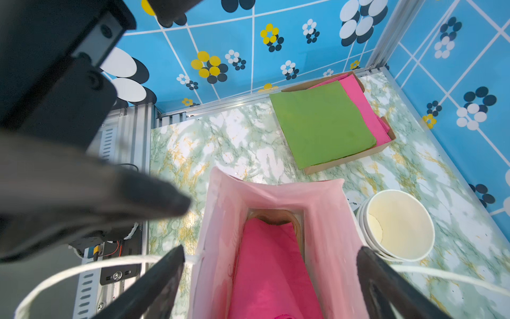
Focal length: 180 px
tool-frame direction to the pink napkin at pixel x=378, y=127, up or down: down
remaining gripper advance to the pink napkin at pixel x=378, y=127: 0.345 meters
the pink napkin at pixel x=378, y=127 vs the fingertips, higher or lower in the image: higher
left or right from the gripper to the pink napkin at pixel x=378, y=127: right
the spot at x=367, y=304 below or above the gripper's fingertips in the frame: below
